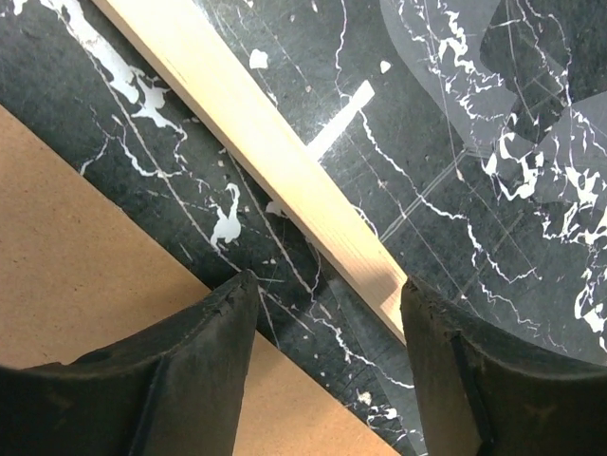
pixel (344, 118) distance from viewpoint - 15.0 cm
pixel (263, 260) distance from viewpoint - 15.2 cm
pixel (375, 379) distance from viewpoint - 19.1 cm
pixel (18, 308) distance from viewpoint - 12.3 cm
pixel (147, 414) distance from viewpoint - 6.4 cm
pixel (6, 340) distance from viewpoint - 12.4 cm
